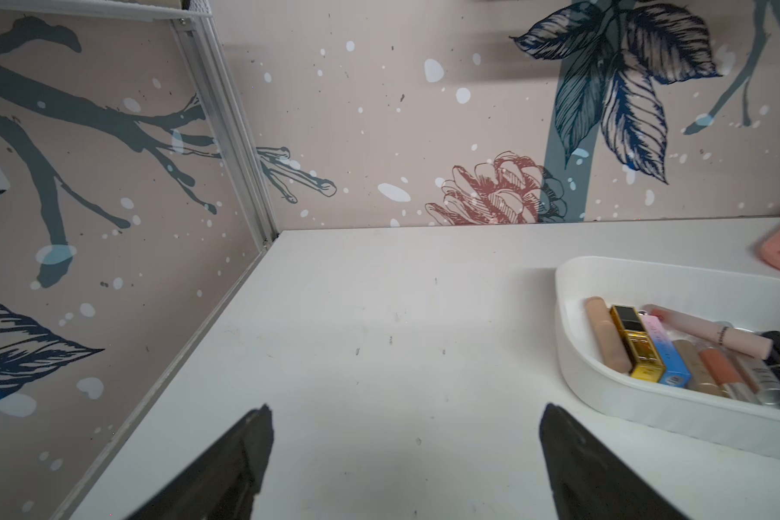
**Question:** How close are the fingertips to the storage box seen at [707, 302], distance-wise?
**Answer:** approximately 38.9 cm

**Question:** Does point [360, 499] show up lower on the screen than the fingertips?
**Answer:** yes

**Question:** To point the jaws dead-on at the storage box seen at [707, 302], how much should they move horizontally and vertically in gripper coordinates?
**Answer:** 32.3 cm right / 9.6 cm down

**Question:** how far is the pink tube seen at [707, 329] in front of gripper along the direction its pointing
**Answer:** approximately 16.6 cm

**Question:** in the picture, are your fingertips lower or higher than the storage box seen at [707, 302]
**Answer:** lower

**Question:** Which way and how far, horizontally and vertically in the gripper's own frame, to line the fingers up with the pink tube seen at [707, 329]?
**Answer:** 30.2 cm right / 10.7 cm down

